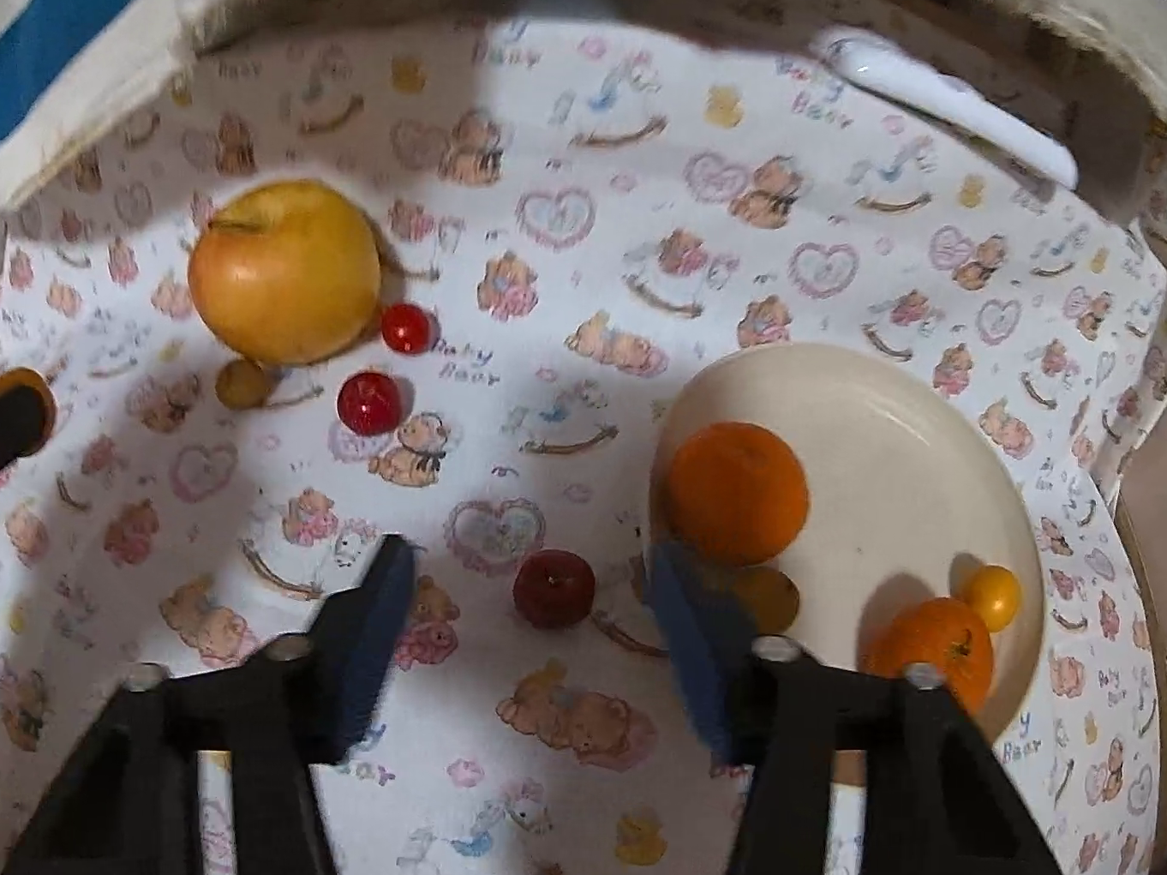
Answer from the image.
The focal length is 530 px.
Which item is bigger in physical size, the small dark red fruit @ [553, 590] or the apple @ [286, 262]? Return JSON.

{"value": "apple"}

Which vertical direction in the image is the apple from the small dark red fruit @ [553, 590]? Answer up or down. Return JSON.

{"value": "up"}

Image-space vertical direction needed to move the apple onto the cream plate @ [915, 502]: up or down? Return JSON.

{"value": "down"}

